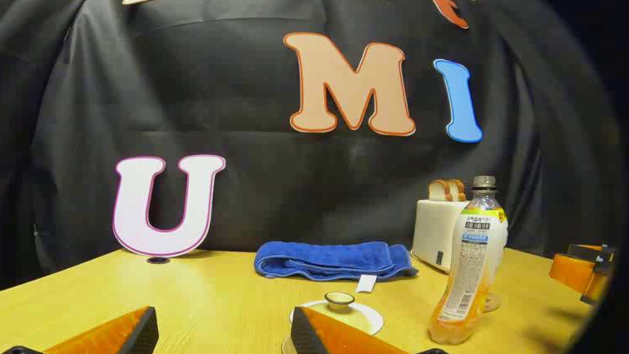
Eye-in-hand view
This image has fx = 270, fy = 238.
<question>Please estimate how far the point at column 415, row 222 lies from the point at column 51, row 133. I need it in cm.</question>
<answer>about 98.9 centimeters</answer>
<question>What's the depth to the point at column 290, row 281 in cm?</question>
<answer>about 44.6 centimeters</answer>
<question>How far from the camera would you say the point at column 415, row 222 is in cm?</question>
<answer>about 69.4 centimeters</answer>
